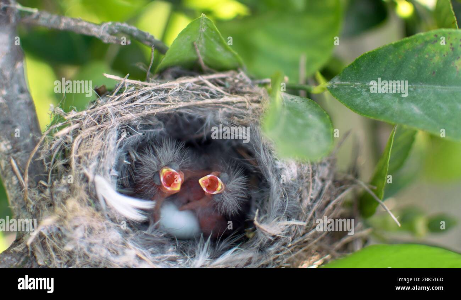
* **3D dist the white feather in nest at pixel (x=121, y=201) to the thin twig at pixel (x=88, y=27):** 7.3 cm
* **Euclidean distance the point at (x=93, y=154) to the point at (x=138, y=183):** 4.3 cm
* **camera-to-white feather in nest at pixel (x=121, y=201) distance:** 20.1 cm
* **the thin twig at pixel (x=88, y=27) depth (from camera):** 19.8 cm
